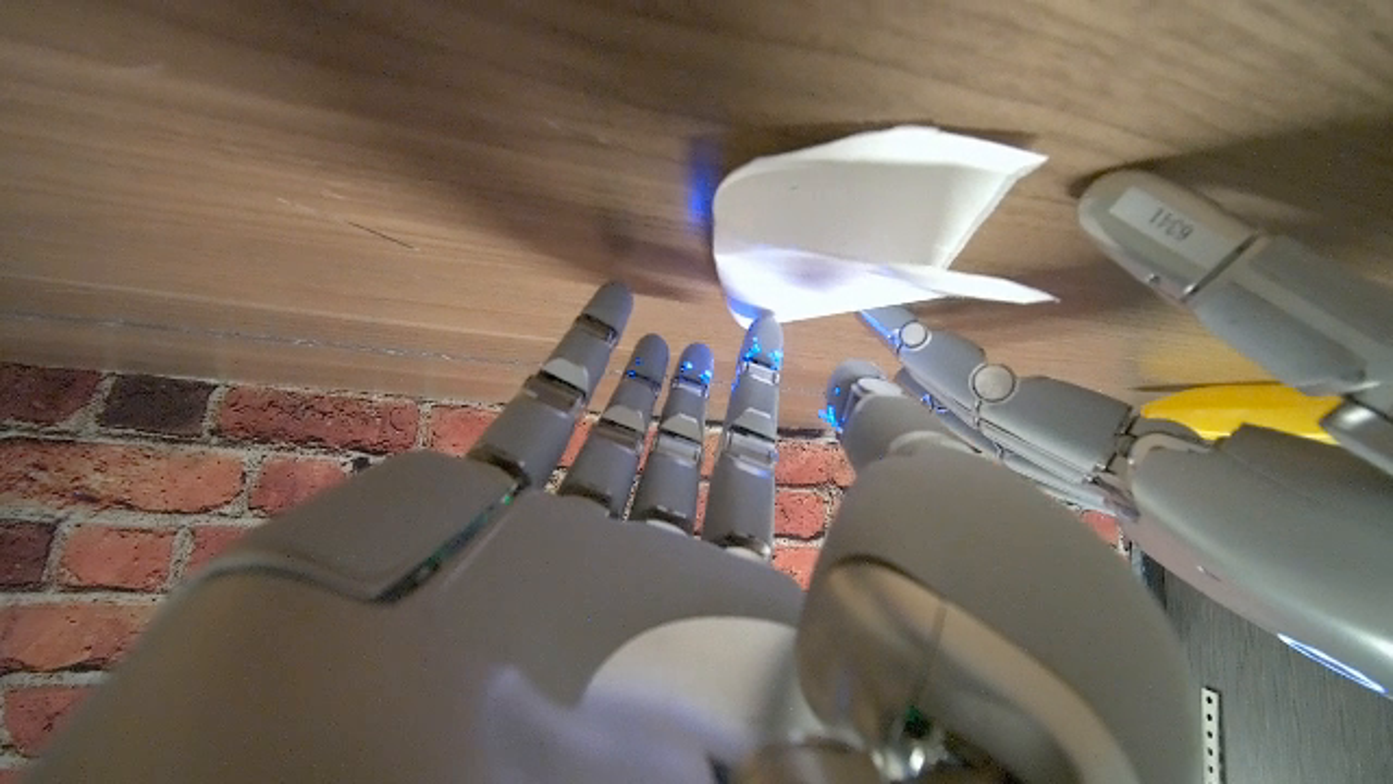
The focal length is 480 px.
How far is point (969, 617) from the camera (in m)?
0.05
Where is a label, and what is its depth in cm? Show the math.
Position in the image: (865, 225)
Edge pixels: (713, 234), (991, 213)
Size in the image = √((991 - 713)² + (234 - 213)²) = 279 px
Real size ≈ 7.4 cm
Depth = focal length · real size / size in the image = 480 · 7.4 / 279 = 12.7 cm
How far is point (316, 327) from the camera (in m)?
0.29
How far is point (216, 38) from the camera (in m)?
0.09
